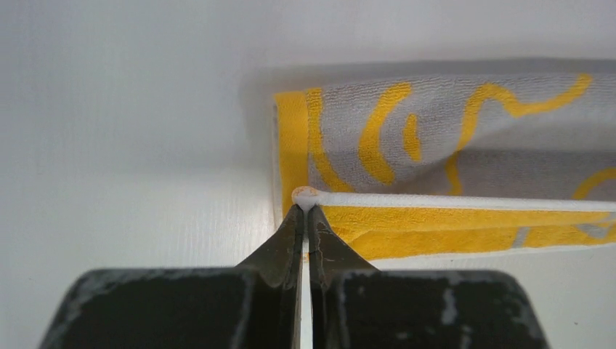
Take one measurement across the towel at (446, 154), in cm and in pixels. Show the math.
Physical span: about 11.1 cm
Opposite edges: (442, 75), (453, 252)
Span in pixels = sqrt((453 - 442)^2 + (252 - 75)^2) = 177 px
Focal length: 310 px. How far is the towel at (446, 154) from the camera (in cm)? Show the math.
Depth = focal length * physical span / span in pixels = 310 * 11.1 / 177 = 19.4 cm
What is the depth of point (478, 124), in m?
0.177
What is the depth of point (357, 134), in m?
0.168
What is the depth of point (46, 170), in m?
0.154
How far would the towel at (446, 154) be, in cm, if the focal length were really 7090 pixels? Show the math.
Depth = focal length * physical span / span in pixels = 7090 * 11.1 / 177 = 444.6 cm
